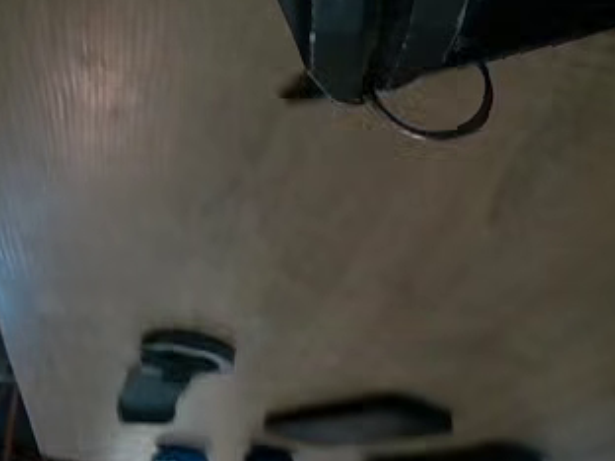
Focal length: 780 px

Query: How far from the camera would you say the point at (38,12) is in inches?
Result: 9.8
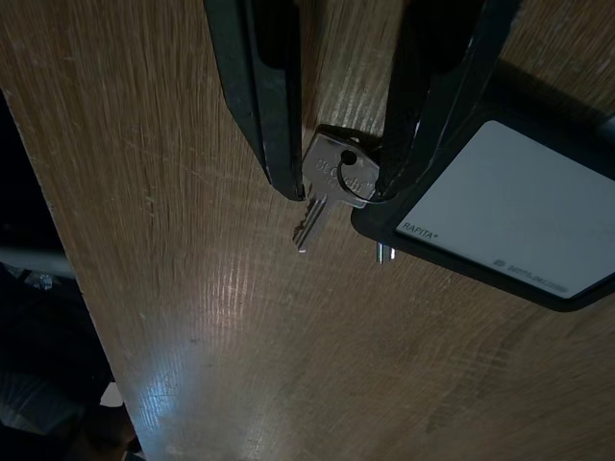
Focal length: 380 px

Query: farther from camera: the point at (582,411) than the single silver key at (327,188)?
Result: Yes
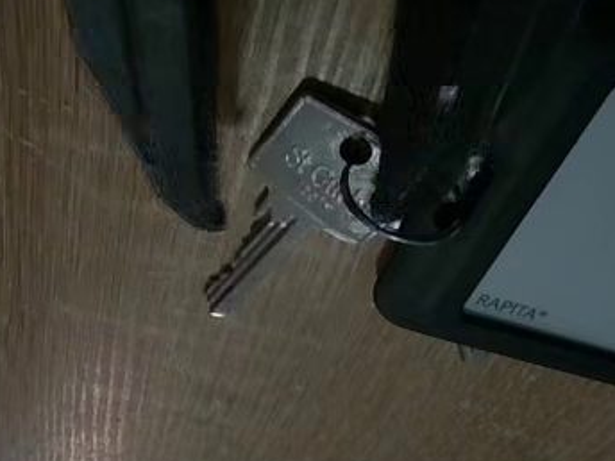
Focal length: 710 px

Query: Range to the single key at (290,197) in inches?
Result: 5.1
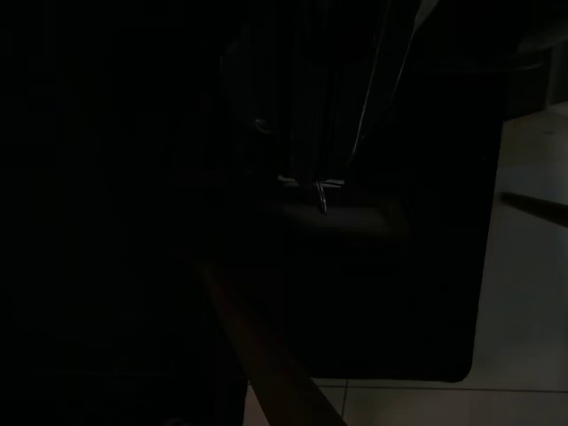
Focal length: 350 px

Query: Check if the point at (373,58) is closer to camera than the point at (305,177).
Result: Yes
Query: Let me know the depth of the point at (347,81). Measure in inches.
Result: 2.8
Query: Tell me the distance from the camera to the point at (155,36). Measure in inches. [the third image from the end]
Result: 4.3
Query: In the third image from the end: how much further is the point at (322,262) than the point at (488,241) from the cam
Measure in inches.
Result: 1.1
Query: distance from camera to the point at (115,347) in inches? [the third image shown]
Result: 6.3
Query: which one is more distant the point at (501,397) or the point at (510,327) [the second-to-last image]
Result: point at (501,397)
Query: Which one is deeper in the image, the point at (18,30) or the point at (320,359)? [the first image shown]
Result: point at (320,359)
